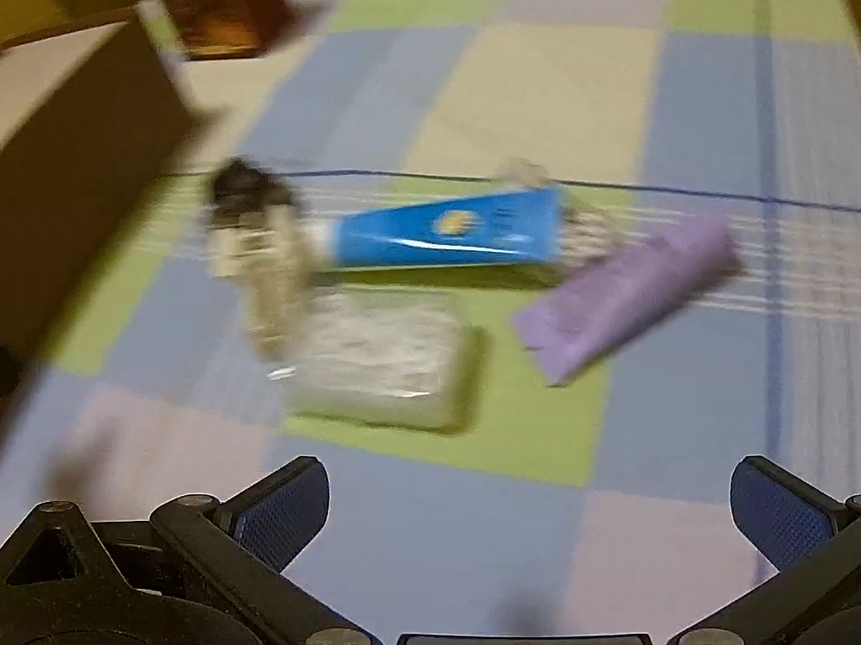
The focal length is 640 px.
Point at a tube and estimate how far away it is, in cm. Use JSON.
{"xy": [599, 309], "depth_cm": 27.8}
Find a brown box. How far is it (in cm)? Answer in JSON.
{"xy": [21, 179], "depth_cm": 29.5}
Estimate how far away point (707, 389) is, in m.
0.265
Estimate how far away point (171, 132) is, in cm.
41.5
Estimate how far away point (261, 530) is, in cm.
9.4
